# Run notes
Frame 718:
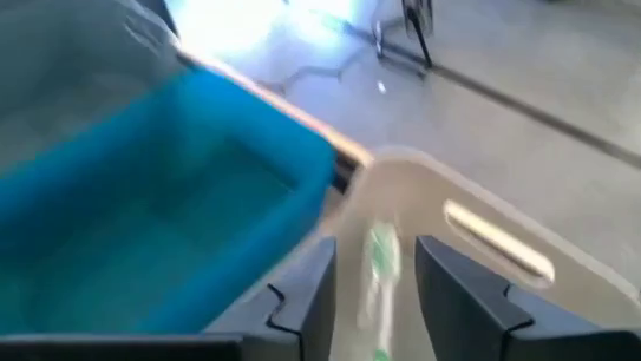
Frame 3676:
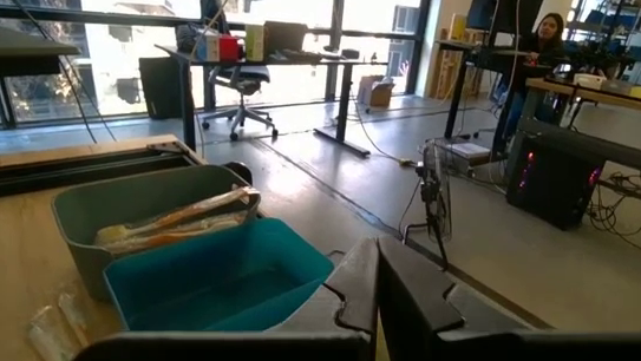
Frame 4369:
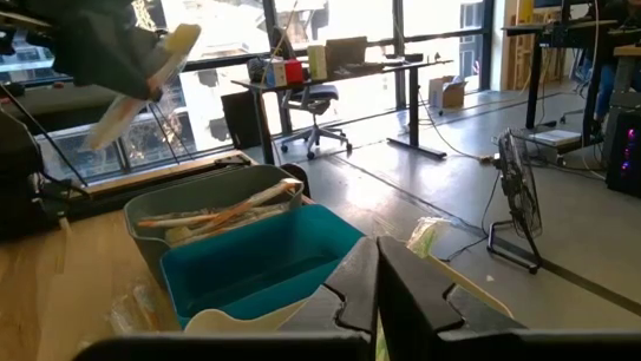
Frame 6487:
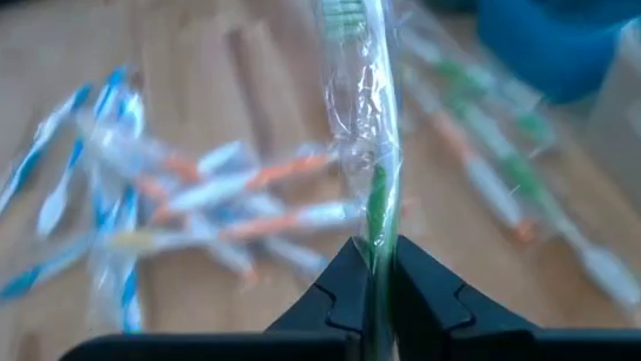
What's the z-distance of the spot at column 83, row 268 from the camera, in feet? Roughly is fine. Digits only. 1
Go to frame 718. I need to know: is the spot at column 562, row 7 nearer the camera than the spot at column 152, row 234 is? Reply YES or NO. NO
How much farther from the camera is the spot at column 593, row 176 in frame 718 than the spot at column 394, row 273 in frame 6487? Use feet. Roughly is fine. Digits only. 4
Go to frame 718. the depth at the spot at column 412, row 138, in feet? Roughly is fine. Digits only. 5
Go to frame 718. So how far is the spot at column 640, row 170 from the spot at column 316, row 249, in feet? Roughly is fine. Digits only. 6
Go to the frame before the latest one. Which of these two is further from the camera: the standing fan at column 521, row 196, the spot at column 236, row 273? standing fan at column 521, row 196
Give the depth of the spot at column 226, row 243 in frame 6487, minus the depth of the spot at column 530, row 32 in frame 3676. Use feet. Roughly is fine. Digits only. -8
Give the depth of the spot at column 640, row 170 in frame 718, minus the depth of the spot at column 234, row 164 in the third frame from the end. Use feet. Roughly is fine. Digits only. 2
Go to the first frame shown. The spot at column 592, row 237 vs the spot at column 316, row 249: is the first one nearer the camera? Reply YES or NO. NO
